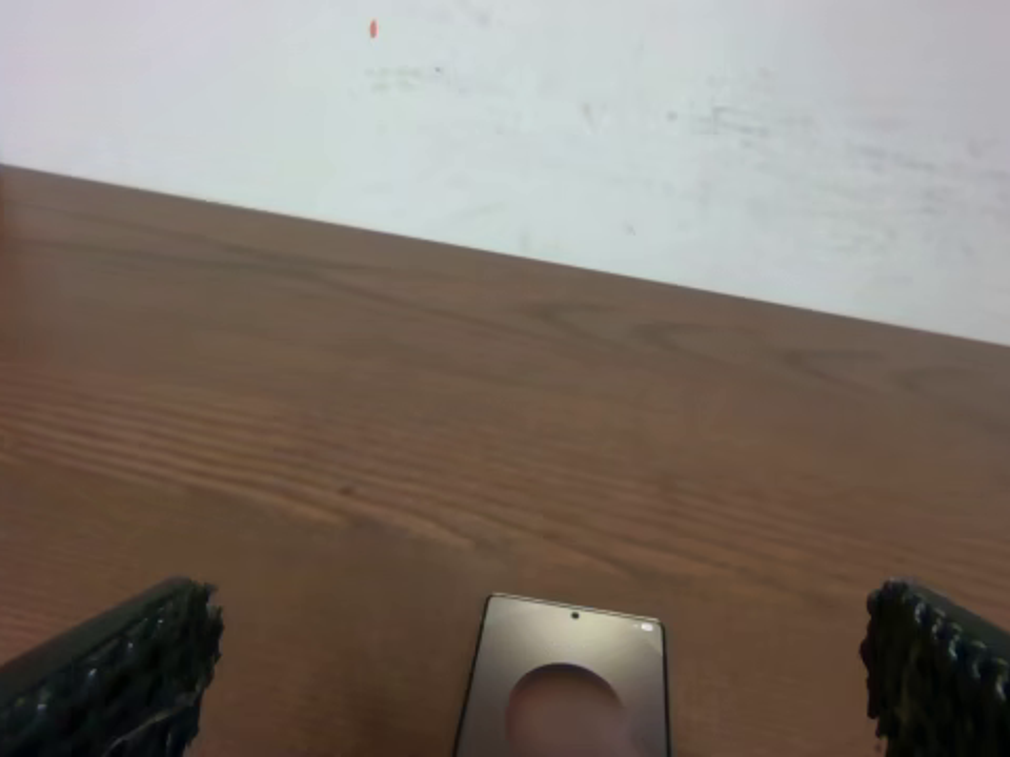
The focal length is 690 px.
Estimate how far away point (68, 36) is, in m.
0.561
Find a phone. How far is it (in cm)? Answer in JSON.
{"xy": [564, 678], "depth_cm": 26.6}
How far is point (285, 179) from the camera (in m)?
0.607
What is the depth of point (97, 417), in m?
0.362
